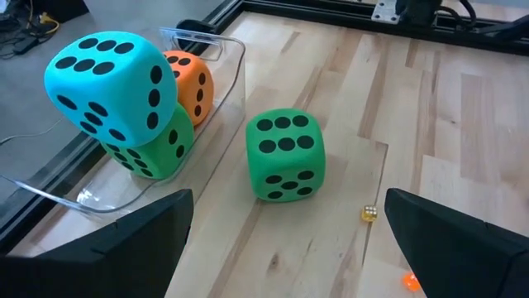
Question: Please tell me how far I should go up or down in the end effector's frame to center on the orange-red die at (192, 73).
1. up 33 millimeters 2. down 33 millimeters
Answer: 1. up 33 millimeters

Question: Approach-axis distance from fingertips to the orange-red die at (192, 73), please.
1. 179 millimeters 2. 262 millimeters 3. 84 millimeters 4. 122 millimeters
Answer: 2. 262 millimeters

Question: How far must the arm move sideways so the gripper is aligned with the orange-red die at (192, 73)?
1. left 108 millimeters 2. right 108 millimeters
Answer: 1. left 108 millimeters

